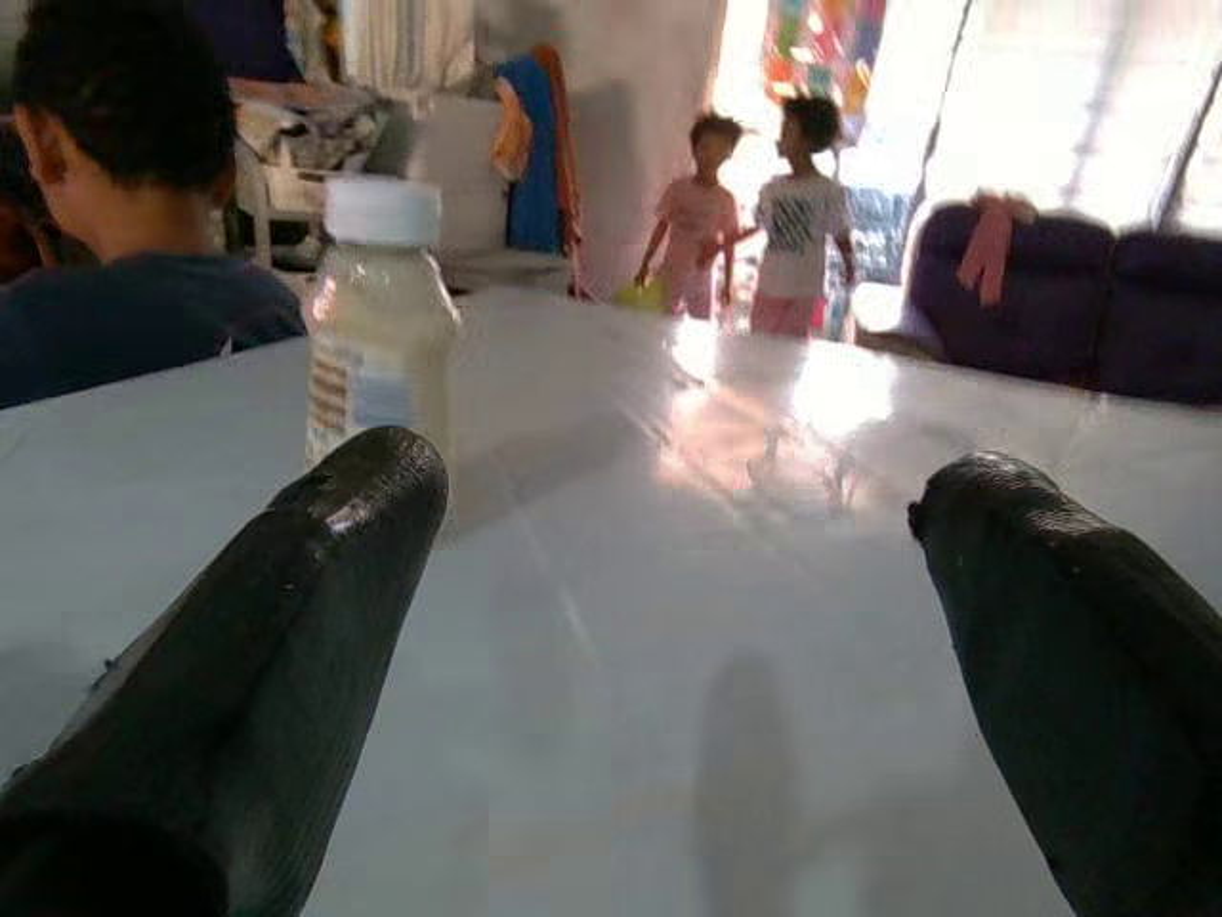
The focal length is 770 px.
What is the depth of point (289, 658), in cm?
6.2
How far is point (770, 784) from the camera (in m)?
0.221
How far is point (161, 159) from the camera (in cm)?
71.7
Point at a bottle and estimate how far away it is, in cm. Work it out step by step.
Position in the image: (379, 304)
Edge pixels: (306, 320), (461, 320)
Span in the image = 461 - 306 = 155 px
Actual span: about 5.6 cm
Depth = focal length * actual span / span in the image = 770 * 5.6 / 155 = 27.8 cm
